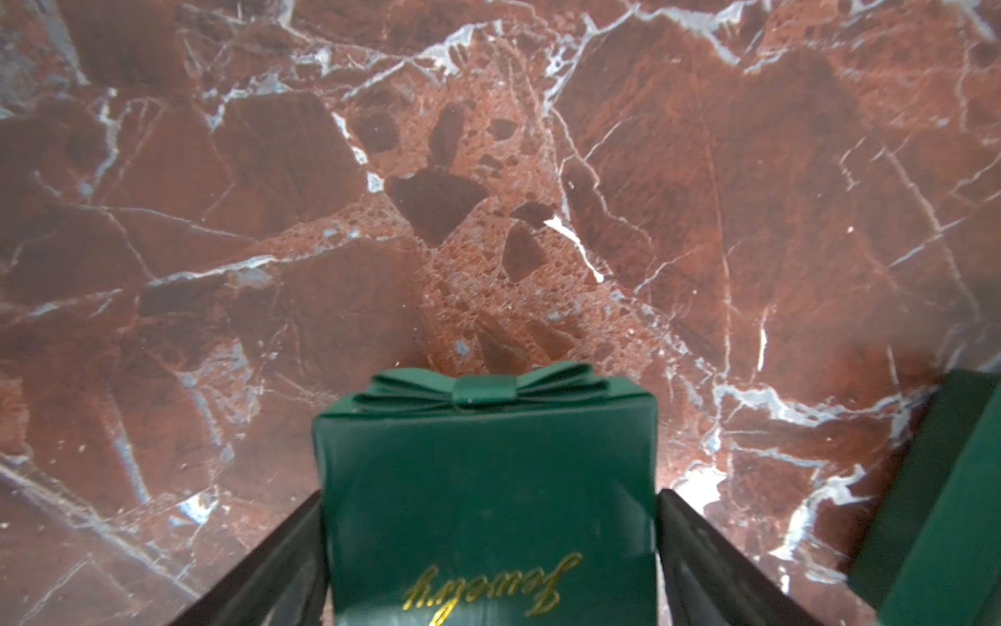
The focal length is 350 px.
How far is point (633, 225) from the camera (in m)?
0.119
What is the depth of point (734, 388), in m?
0.123
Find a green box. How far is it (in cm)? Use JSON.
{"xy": [488, 479], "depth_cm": 8.5}
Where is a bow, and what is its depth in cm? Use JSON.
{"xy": [404, 389], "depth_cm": 8.8}
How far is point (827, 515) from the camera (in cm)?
12.5
